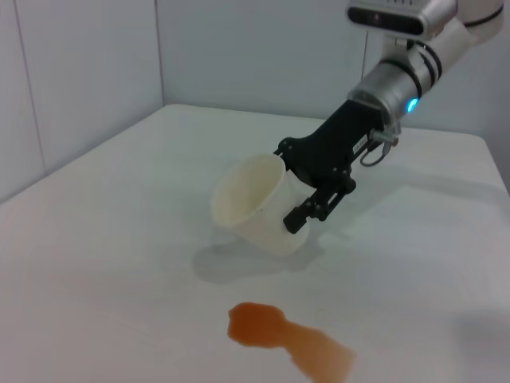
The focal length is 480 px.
Query: I'm wondering whether the white cup at x=252, y=201 is less wide than 12cm. True or false?
Result: True.
Query: Say the depth of the white cup at x=252, y=201.
Result: Maybe 45.8cm.
